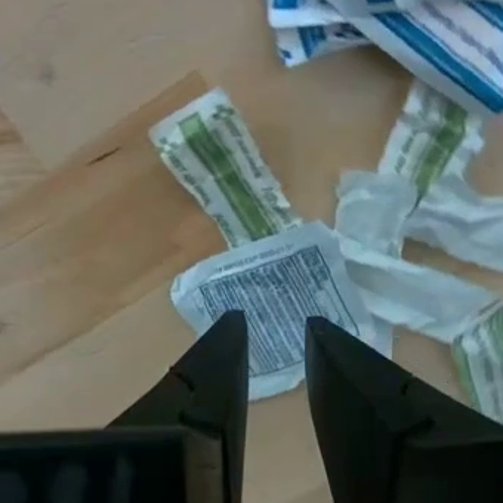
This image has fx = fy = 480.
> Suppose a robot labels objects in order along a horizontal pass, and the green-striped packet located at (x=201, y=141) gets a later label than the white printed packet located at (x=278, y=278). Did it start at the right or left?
right
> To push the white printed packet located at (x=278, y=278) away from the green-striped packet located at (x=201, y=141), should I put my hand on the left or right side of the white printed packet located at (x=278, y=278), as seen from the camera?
left
